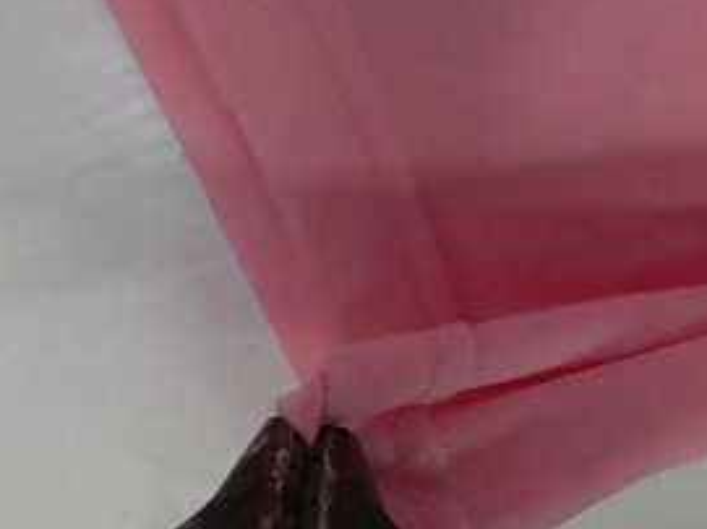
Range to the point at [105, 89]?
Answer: 16.1 cm.
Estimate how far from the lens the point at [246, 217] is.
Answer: 17.7 cm.
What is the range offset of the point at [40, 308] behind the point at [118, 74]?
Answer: 2.9 cm.
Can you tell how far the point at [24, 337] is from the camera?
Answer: 19.3 cm.
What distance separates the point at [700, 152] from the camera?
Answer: 17.2 cm.
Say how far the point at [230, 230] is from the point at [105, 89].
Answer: 3.3 cm.
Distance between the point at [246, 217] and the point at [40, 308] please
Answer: 4.4 cm.
